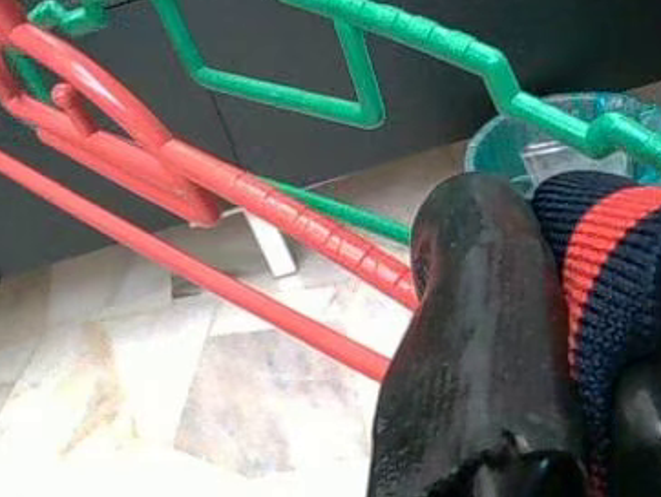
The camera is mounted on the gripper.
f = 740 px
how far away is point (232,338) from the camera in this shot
about 45.3 in

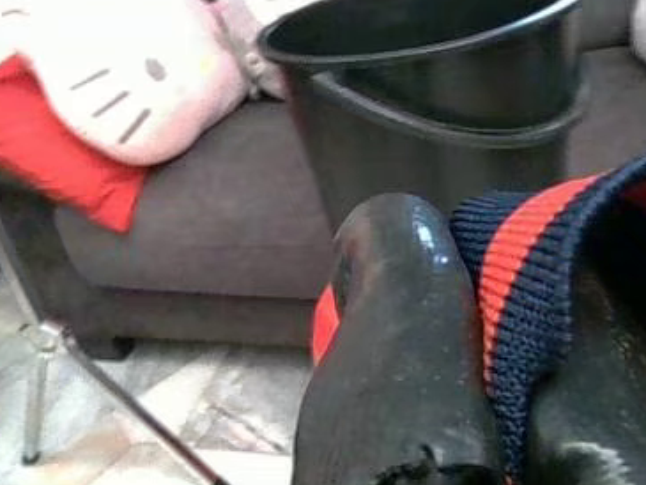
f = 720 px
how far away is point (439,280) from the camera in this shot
about 2.6 in

